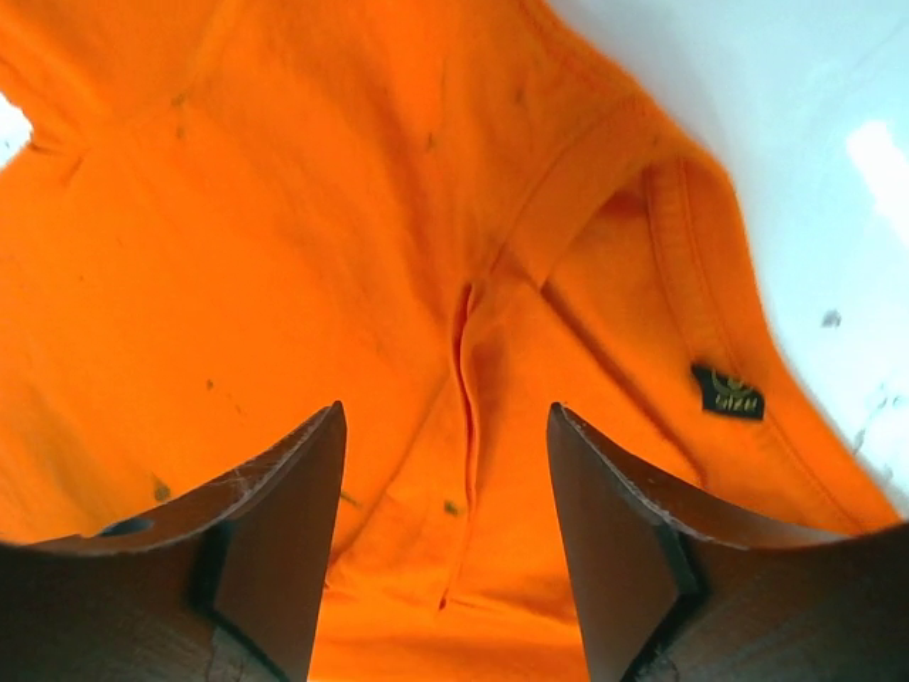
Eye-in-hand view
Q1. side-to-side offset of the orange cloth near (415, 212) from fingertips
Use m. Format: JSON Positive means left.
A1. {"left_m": 0.010}

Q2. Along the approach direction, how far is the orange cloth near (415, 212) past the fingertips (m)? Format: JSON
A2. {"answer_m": 0.072}

